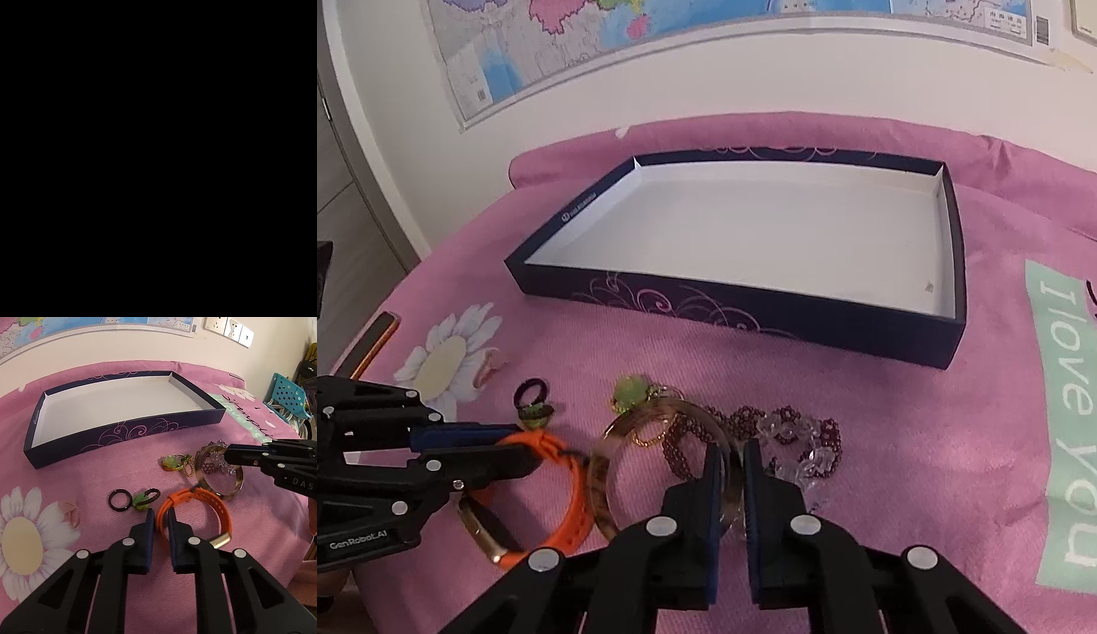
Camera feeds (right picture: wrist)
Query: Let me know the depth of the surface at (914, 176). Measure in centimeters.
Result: Close to 25.6cm.
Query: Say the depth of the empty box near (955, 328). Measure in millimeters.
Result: That's 130mm.
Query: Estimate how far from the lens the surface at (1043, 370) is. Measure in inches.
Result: It's roughly 5.1in from the lens.
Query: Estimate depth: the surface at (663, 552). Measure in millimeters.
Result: 68mm or so.
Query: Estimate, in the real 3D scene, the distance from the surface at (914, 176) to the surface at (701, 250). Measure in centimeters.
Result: Looks like 18.2cm.
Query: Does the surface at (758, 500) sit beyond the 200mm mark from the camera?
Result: no
